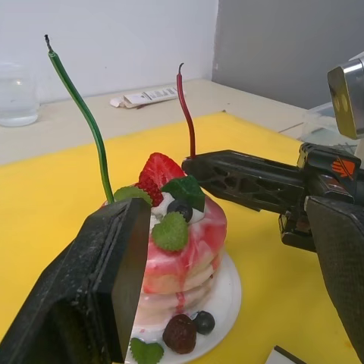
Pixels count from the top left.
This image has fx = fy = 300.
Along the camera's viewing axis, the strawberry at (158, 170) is 18.2cm out.
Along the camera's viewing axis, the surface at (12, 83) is 48.4cm out.
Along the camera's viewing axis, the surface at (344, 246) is 7.0cm out.
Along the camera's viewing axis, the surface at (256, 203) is 17.9cm out.
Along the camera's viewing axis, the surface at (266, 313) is 19.7cm out.
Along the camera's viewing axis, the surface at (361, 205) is 14.9cm out.
